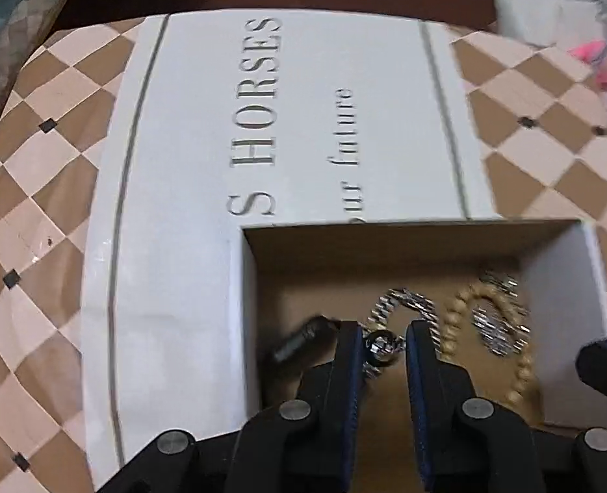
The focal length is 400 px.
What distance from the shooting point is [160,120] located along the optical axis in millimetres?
260

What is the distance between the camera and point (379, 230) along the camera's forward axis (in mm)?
175

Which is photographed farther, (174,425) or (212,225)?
(212,225)

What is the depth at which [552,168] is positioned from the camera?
0.262 meters

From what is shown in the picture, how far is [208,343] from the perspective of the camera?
21.8 cm

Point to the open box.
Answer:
(247, 306)

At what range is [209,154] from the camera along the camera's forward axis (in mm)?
253

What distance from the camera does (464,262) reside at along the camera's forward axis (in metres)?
0.230

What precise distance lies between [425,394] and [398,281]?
0.479 feet

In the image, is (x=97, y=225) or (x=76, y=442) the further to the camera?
(x=97, y=225)

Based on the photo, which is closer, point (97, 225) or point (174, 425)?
point (174, 425)

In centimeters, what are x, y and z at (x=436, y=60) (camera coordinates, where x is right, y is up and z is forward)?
(10.4, 15.3, 28.9)

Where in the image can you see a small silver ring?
[379, 343]

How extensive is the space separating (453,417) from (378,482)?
0.120 m

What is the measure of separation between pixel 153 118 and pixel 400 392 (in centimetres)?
24.2

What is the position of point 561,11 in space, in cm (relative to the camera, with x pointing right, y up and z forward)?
(57.0, 55.2, 66.0)

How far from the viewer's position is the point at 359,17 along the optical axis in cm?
29.9

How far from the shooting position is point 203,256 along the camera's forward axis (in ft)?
0.764
